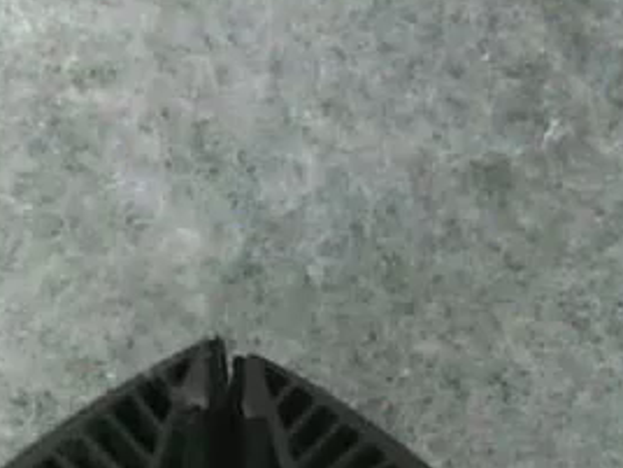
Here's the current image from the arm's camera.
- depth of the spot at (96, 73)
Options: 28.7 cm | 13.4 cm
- 13.4 cm
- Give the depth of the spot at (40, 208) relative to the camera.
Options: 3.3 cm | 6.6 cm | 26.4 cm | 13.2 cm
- 13.2 cm
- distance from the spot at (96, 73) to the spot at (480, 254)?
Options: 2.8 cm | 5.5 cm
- 5.5 cm
